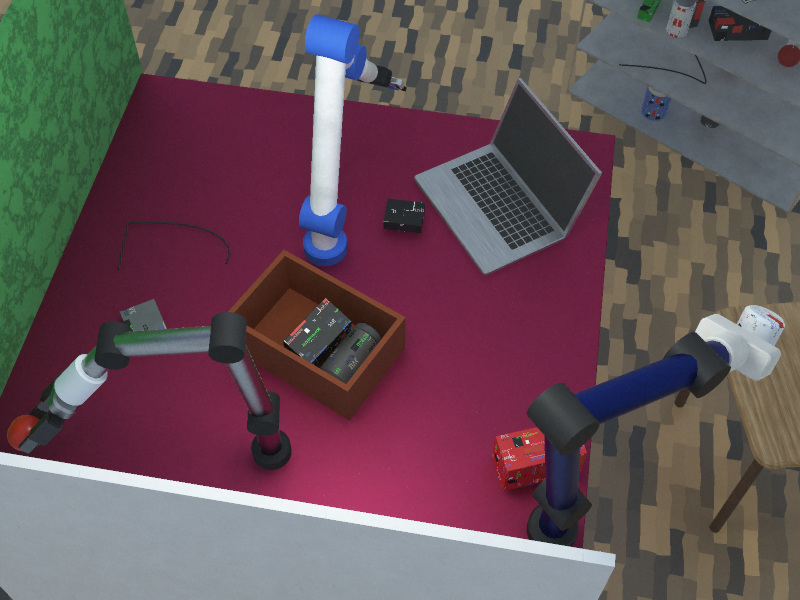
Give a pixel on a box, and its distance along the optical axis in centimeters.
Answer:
[318,333], 205.4 centimeters

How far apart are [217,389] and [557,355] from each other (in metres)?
0.698

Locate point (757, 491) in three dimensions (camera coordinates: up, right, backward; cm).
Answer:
(-52.6, 98.2, -289.0)

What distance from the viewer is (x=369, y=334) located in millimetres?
2119

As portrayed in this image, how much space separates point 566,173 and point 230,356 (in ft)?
3.090

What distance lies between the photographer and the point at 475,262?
229.0 centimetres

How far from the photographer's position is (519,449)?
195.3cm

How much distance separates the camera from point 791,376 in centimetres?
256.4

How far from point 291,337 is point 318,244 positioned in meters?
0.289

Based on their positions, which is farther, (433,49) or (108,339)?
(433,49)

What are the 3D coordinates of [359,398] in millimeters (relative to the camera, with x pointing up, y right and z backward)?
(-194, -80, -2071)

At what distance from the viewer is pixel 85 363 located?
1821 millimetres

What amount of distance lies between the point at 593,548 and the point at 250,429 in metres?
1.271

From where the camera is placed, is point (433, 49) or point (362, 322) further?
point (433, 49)

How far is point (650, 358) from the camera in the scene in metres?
3.123

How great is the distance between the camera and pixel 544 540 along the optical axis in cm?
191.4

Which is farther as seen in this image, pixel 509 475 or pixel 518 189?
pixel 518 189

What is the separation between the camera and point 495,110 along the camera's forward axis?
3677 mm
